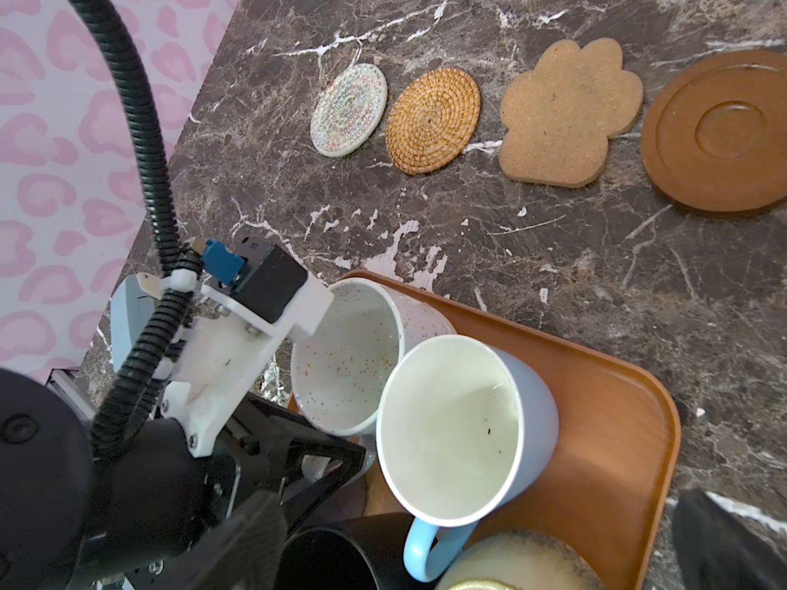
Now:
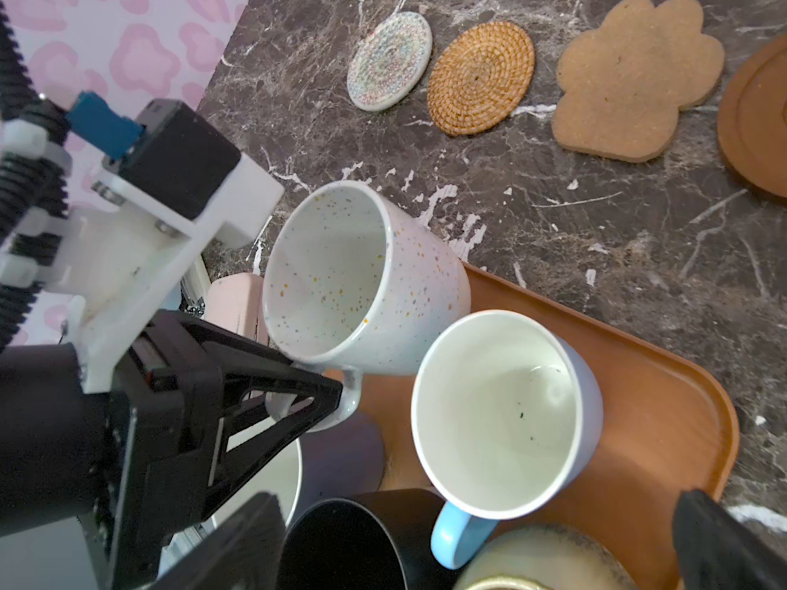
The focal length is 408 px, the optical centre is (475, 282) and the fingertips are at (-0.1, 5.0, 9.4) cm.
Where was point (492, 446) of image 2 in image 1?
[458, 461]
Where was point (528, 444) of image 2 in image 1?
[496, 457]
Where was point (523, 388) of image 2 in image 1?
[488, 406]
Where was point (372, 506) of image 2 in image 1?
[350, 532]
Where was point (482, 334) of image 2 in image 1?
[438, 358]
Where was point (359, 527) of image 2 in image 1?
[337, 552]
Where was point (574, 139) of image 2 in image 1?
[519, 171]
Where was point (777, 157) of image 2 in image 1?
[693, 174]
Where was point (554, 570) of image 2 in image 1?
[517, 570]
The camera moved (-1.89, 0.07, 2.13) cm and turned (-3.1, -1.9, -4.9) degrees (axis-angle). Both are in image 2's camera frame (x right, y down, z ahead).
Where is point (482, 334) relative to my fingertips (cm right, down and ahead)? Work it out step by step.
In image 1: (438, 358)
Lens distortion: small
Corrected for the turn = (438, 358) rotated by (3.1, 1.9, 4.9) degrees = (447, 332)
Disparity in x = 447 - 482 = -35 px
Pixels from centre = 447 - 475 = -28 px
Depth = (focal length * move right - pixels from centre * move ahead) / disparity = (408 * (-1.89) - (-28) * 2.13) / (-35) = (-771.12 - (-59.64)) / (-35) = -711.48 / (-35) = 20.3 cm
Right of the camera: about 0.3 cm
Down from the camera: about 2.4 cm
Offset = (right, down, depth) - fingertips = (0.3, 2.4, 20.3) - (-0.1, 5.0, 9.4) = (0.4, -2.6, 10.9) cm
Between the fingers? no
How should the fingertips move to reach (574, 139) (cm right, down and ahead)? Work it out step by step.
In image 1: (519, 171)
Lens distortion: small
Corrected for the turn = (519, 171) rotated by (3.1, 1.9, 4.9) degrees = (544, 151)
Disparity in x = 544 - 574 = -30 px
Pixels from centre = 544 - 475 = 69 px
Depth = (focal length * move right - pixels from centre * move ahead) / disparity = (408 * (-1.89) - 69 * 2.13) / (-30) = (-771.12 - 146.97) / (-30) = -918.09 / (-30) = 30.6 cm
Right of the camera: about 7.4 cm
Down from the camera: about -10.0 cm
Offset = (right, down, depth) - fingertips = (7.4, -10.0, 30.6) - (-0.1, 5.0, 9.4) = (7.5, -15.0, 21.2) cm
Between the fingers? no
